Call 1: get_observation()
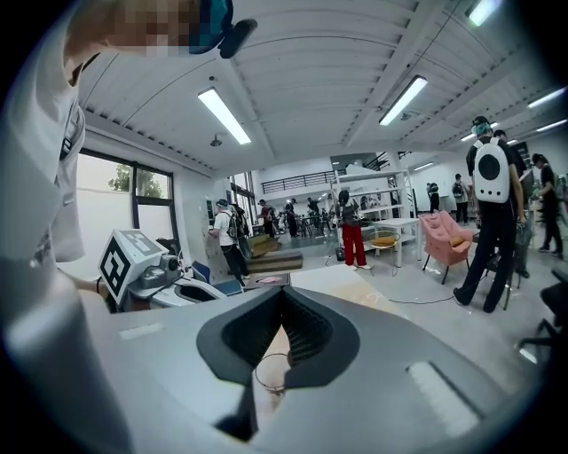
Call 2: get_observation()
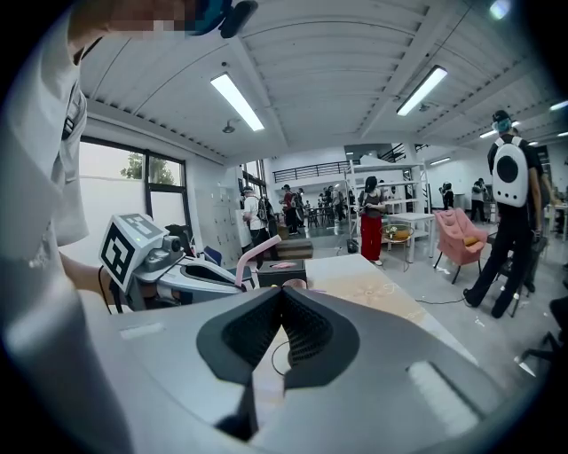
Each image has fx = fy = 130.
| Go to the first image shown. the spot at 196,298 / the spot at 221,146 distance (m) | 3.30 |
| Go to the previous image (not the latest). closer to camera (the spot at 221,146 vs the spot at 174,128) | spot at 174,128 |
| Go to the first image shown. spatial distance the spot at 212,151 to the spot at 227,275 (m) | 3.02 |
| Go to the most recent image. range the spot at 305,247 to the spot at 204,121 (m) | 3.45 |
